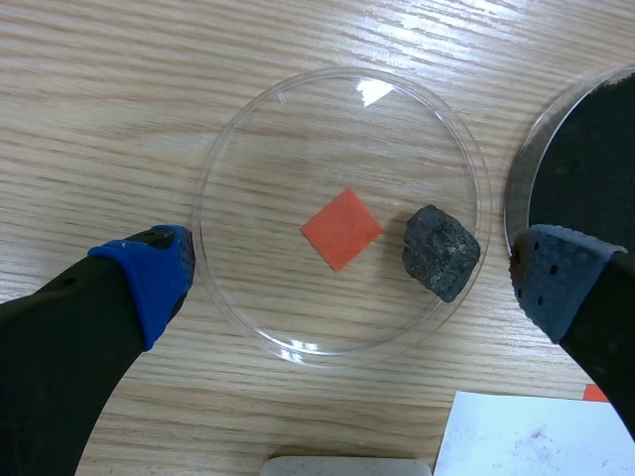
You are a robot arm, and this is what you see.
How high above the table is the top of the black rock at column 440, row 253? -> The top of the black rock at column 440, row 253 is 0.7 in above the table.
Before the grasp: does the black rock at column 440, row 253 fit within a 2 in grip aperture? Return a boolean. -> True
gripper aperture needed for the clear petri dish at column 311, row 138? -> To grasp the clear petri dish at column 311, row 138, the gripper must open about 4.0 in.
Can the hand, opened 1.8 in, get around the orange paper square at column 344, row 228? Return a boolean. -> True
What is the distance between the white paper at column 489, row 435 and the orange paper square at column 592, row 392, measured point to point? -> In the real scene, the white paper at column 489, row 435 and the orange paper square at column 592, row 392 are separated by 1.9 in, point to point.
